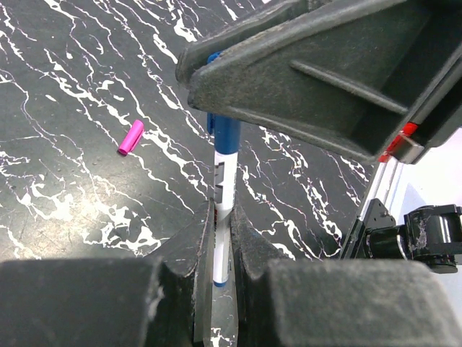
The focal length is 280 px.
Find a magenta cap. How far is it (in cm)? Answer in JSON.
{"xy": [132, 139], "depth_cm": 31.0}
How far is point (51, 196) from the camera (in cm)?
26.0
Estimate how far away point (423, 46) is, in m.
0.100
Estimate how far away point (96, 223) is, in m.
0.273
